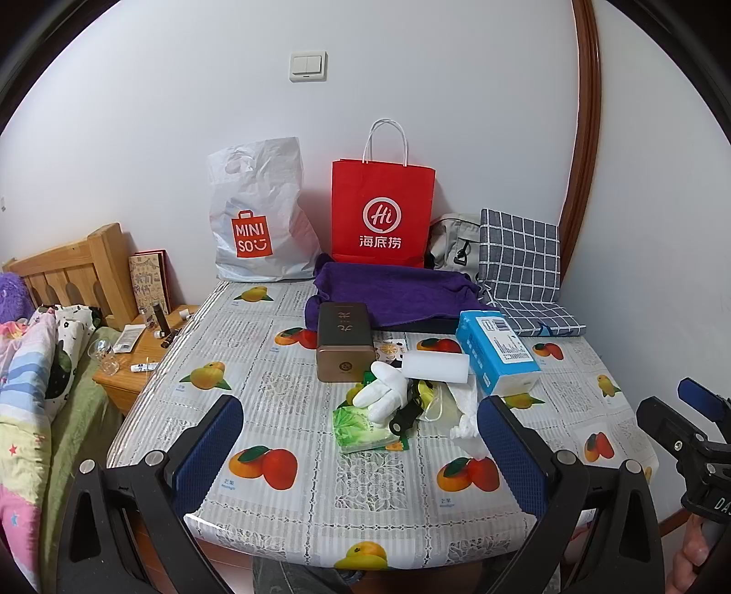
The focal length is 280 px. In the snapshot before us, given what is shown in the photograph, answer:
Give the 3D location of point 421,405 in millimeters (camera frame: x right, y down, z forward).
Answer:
(77, 111, 339)

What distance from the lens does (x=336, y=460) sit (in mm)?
300

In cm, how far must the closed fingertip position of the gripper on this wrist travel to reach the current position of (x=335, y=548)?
21.5

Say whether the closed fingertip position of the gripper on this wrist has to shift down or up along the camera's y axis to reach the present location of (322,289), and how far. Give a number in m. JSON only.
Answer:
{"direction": "up", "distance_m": 0.091}

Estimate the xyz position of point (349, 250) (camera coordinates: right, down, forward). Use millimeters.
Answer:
(-27, -159, 653)

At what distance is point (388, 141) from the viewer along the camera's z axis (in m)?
0.597

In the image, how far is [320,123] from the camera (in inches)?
22.18

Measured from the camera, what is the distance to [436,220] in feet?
2.167

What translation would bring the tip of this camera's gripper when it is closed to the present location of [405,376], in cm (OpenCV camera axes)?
(5.5, 3.7, 20.3)

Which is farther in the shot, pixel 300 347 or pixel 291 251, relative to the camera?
pixel 291 251

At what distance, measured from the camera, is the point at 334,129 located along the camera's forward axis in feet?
1.886

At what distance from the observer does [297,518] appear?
235 mm

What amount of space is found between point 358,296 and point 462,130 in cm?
51.0

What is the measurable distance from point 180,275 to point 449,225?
0.829 meters

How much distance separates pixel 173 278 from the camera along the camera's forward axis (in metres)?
0.790

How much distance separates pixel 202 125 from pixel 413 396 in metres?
0.807

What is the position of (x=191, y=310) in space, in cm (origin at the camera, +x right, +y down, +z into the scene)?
(-55.5, -2.1, 80.3)

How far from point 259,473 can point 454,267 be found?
0.602 m

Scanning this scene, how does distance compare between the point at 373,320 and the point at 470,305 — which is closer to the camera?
the point at 373,320

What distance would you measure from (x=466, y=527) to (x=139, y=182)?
3.585ft

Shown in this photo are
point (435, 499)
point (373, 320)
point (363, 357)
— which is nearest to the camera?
point (435, 499)

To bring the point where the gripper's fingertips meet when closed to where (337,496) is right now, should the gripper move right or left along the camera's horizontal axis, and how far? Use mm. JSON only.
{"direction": "left", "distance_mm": 25}

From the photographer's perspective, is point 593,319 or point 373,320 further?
point 593,319

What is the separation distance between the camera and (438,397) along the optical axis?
32.3 centimetres

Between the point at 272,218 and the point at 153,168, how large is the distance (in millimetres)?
505

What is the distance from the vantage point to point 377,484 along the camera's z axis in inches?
10.93

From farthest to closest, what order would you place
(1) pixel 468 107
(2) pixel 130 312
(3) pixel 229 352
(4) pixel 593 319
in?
(2) pixel 130 312
(4) pixel 593 319
(1) pixel 468 107
(3) pixel 229 352
